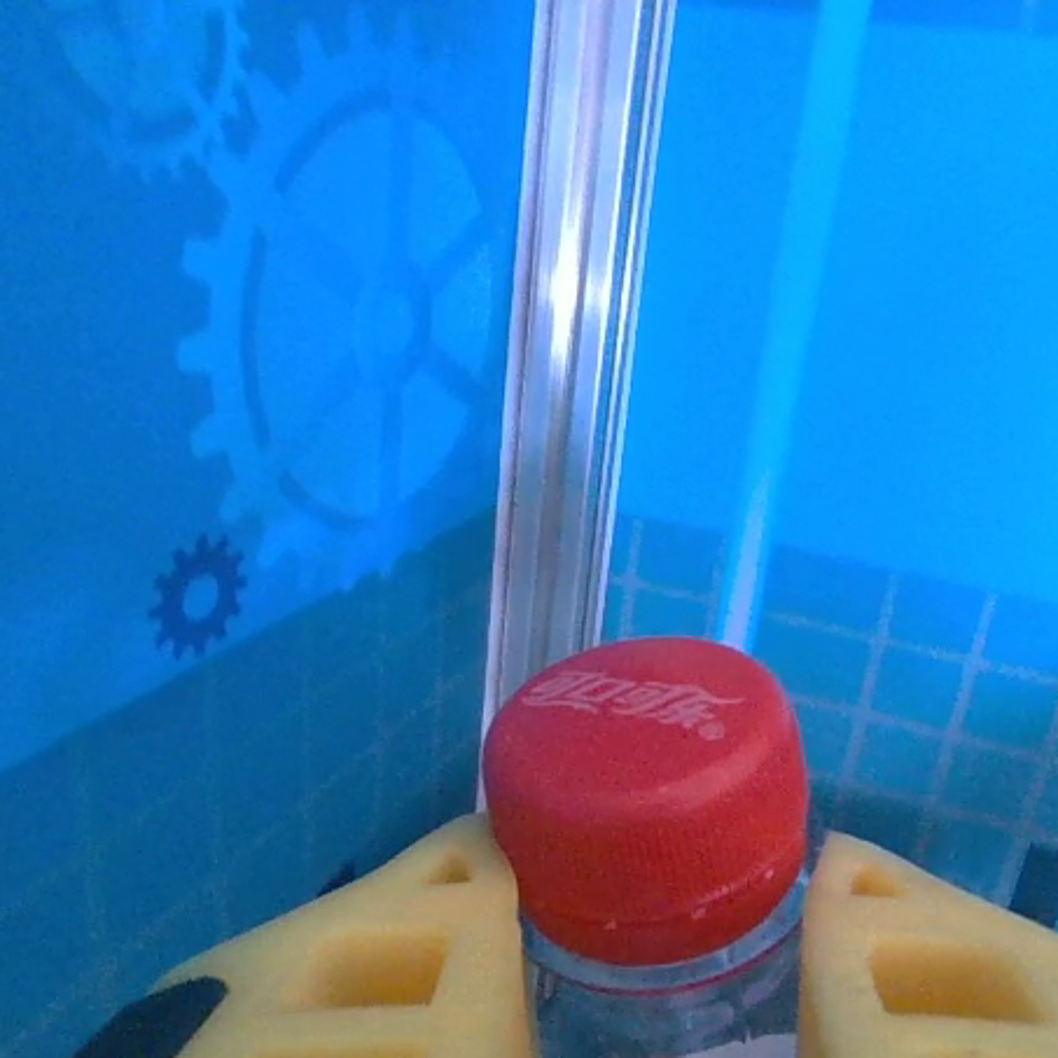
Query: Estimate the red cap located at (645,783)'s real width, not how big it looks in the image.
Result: Roughly 29 millimetres.
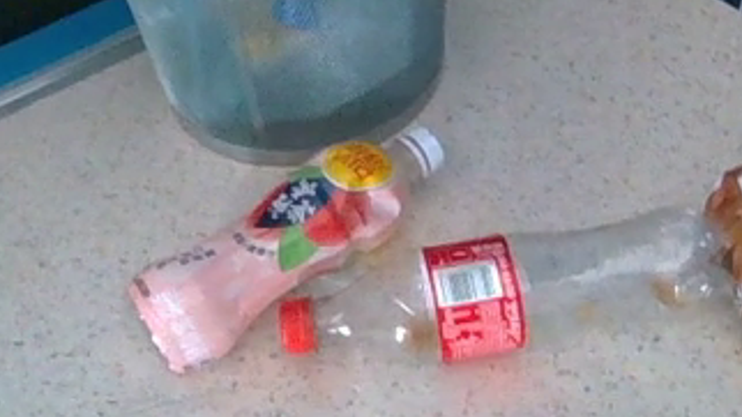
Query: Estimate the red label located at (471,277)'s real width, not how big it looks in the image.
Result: Roughly 47 millimetres.
